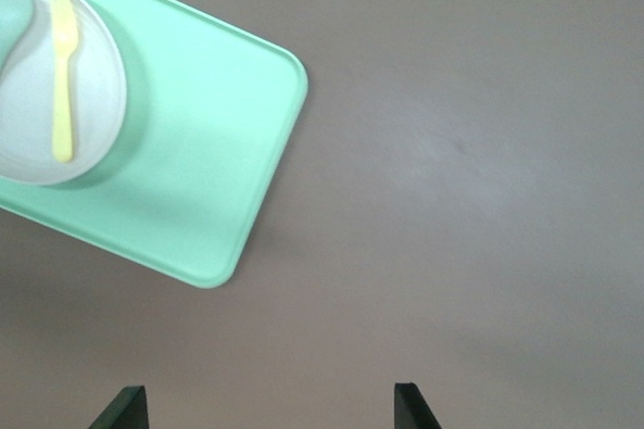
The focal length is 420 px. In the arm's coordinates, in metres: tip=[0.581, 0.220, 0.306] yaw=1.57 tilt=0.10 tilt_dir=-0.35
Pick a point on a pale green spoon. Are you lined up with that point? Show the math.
Pale green spoon: at (10, 11)
Spot straight below the gripper: (296, 234)
Gap right in the picture ~ -0.266 m
Gap up in the picture ~ 0.221 m
Picture right, in the arm's axes = (cos(yaw), sin(yaw)) = (cos(1.57), sin(1.57)) = (0.001, 1.000)
Picture up, in the arm's axes = (-sin(yaw), cos(yaw)) = (-1.000, 0.001)
Move = gap right * picture right + gap up * picture up = -0.266 * (0.001, 1.000) + 0.221 * (-1.000, 0.001) = (-0.221, -0.266) m
New position = tip + move = (0.581, 0.220) + (-0.221, -0.266) = (0.360, -0.046) m
Length of the move = sqrt((-0.221)**2 + (-0.266)**2) = 0.346 m
Lined up (within 0.02 m)? 0.346 >= 0.02, so no
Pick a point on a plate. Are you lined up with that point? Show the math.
Plate: at (10, 143)
Spot straight below the gripper: (296, 234)
Gap right in the picture ~ -0.301 m
Gap up in the picture ~ 0.101 m
Picture right, in the arm's axes = (cos(yaw), sin(yaw)) = (cos(1.57), sin(1.57)) = (0.001, 1.000)
Picture up, in the arm's axes = (-sin(yaw), cos(yaw)) = (-1.000, 0.001)
Move = gap right * picture right + gap up * picture up = -0.301 * (0.001, 1.000) + 0.101 * (-1.000, 0.001) = (-0.101, -0.301) m
New position = tip + move = (0.581, 0.220) + (-0.101, -0.301) = (0.480, -0.081) m
Length of the move = sqrt((-0.101)**2 + (-0.301)**2) = 0.317 m
Lined up (within 0.02 m)? 0.317 >= 0.02, so no
